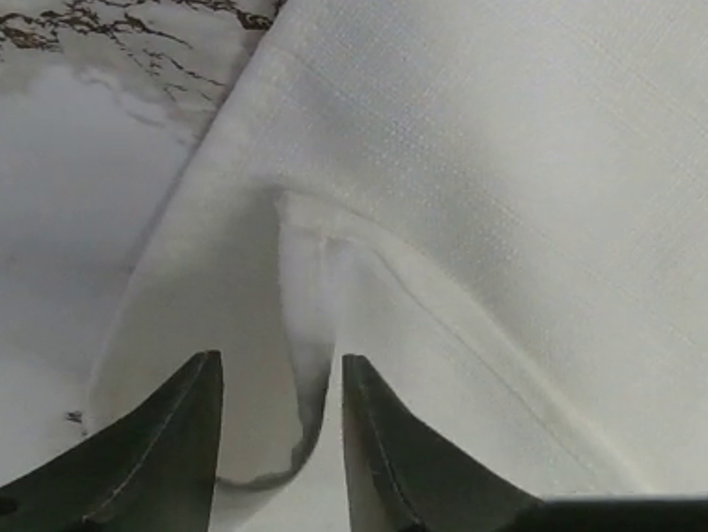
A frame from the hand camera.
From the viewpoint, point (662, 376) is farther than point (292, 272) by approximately 33 mm.
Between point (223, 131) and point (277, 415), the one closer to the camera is point (223, 131).
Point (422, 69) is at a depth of 147 mm.
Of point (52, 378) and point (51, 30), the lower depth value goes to point (51, 30).
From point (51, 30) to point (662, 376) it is 165 mm.
